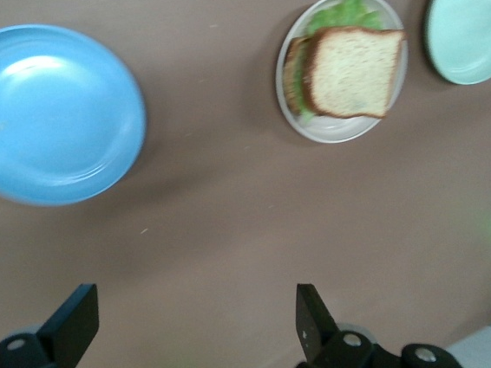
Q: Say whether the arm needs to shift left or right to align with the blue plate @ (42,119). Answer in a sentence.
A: Relative to my fingers, the blue plate @ (42,119) is on my left.
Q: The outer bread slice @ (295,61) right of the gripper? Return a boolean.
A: true
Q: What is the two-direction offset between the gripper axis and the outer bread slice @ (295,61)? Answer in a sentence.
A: The in-plane displacement from the gripper axis to the outer bread slice @ (295,61) amounts to 10.7cm to the right and 17.0cm up.
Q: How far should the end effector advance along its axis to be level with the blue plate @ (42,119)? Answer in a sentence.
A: The approach-axis offset between the TCP and the blue plate @ (42,119) is 22.6cm.
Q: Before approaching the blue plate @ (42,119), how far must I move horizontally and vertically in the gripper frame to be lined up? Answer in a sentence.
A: In the gripper's frame, pointing the fingers straight at the blue plate @ (42,119) calls for a shift of 19.3cm to the left and 9.4cm up.
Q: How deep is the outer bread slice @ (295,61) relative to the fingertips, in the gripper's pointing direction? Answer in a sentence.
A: The gripper's remaining advance to be level with the outer bread slice @ (295,61) is 28.3cm.
